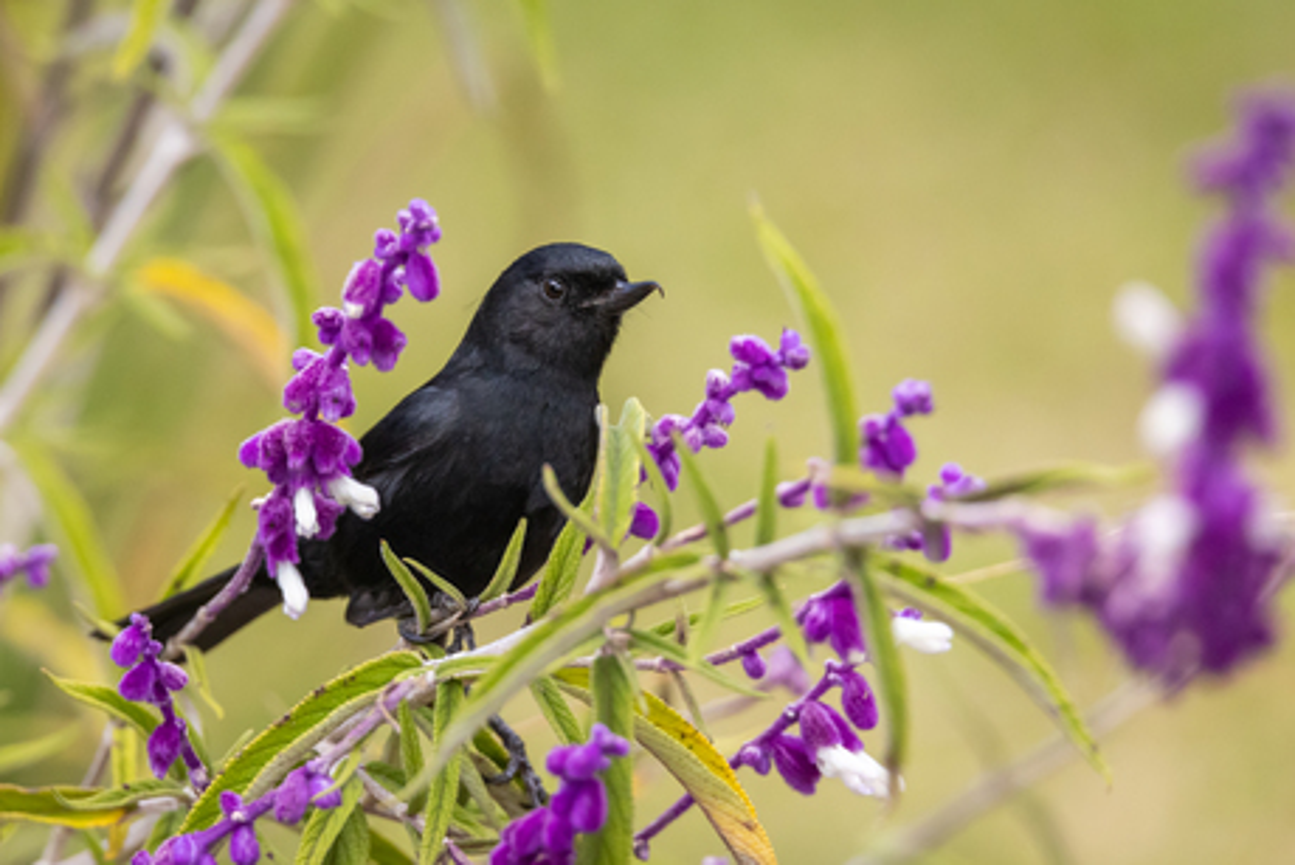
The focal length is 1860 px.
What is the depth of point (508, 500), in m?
0.565
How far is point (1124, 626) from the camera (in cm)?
26.0
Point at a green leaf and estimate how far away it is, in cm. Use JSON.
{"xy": [556, 646], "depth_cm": 31.7}
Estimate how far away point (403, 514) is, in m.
0.570
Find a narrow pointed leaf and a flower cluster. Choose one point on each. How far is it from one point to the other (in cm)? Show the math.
Narrow pointed leaf: pixel (817, 333), depth ≈ 32.2 cm
Flower cluster: pixel (330, 398), depth ≈ 38.4 cm
Difference in the image plane ≈ 9.5 cm
Depth difference = 38.4 - 32.2 = 6.2 cm
Distance = √(difference in the image plane² + depth difference²) = √(9.5² + 6.2²) = 11.3 cm
